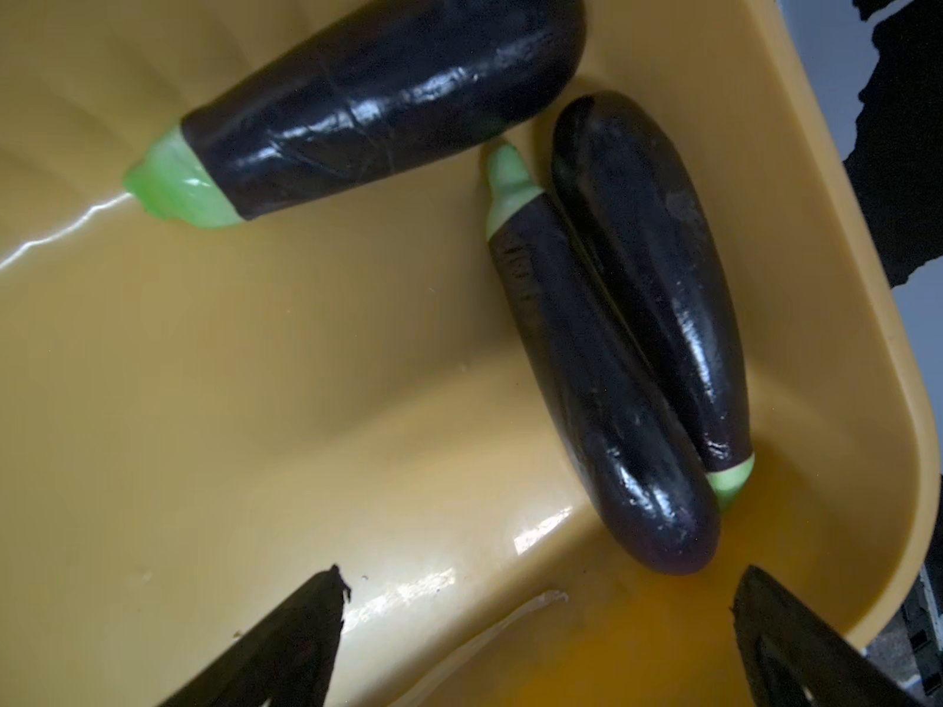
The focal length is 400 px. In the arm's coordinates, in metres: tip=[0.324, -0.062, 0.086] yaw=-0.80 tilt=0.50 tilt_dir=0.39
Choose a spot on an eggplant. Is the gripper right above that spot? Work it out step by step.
Eggplant: pixel (633, 455)
Going straight down, the gripper lands at: (500, 493)
Offset right in the image ≈ 0.039 m
Offset up in the image ≈ 0.022 m
Image right, in the arm's axes = (cos(yaw), sin(yaw)) = (cos(-0.80), sin(-0.80)) = (0.697, -0.717)
Image up, in the arm's axes = (-sin(yaw), cos(yaw)) = (0.717, 0.697)
Move = offset right · image right + offset up · image up = 0.039 · (0.697, -0.717) + 0.022 · (0.717, 0.697) = (0.043, -0.013) m
Target = tip + move = (0.324, -0.062) + (0.043, -0.013) = (0.367, -0.075) m
Distance to move = √(0.043² + (-0.013)²) = 0.045 m
Lined up (within 0.02 m)? 0.045 ≥ 0.02, so no
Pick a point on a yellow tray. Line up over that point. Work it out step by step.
Yellow tray: pixel (256, 403)
Going straight down, the gripper lands at: (500, 493)
Offset right in the image ≈ -0.090 m
Offset up in the image ≈ 0.035 m
Image right, in the arm's axes = (cos(yaw), sin(yaw)) = (cos(-0.80), sin(-0.80)) = (0.697, -0.717)
Image up, in the arm's axes = (-sin(yaw), cos(yaw)) = (0.717, 0.697)
Move = offset right · image right + offset up · image up = -0.090 · (0.697, -0.717) + 0.035 · (0.717, 0.697) = (-0.038, 0.089) m
Target = tip + move = (0.324, -0.062) + (-0.038, 0.089) = (0.286, 0.027) m
Distance to move = √((-0.038)² + 0.089²) = 0.097 m
Lined up already (within 0.02 m)? 0.097 ≥ 0.02, so no
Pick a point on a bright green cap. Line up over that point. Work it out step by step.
Bright green cap: pixel (174, 187)
Going straight down, the gripper lands at: (500, 493)
Offset right in the image ≈ -0.100 m
Offset up in the image ≈ 0.098 m
Image right, in the arm's axes = (cos(yaw), sin(yaw)) = (cos(-0.80), sin(-0.80)) = (0.697, -0.717)
Image up, in the arm's axes = (-sin(yaw), cos(yaw)) = (0.717, 0.697)
Move = offset right · image right + offset up · image up = -0.100 · (0.697, -0.717) + 0.098 · (0.717, 0.697) = (0.001, 0.140) m
Target = tip + move = (0.324, -0.062) + (0.001, 0.140) = (0.325, 0.078) m
Distance to move = √(0.001² + 0.140²) = 0.140 m
Lined up already (within 0.02 m)? 0.140 ≥ 0.02, so no
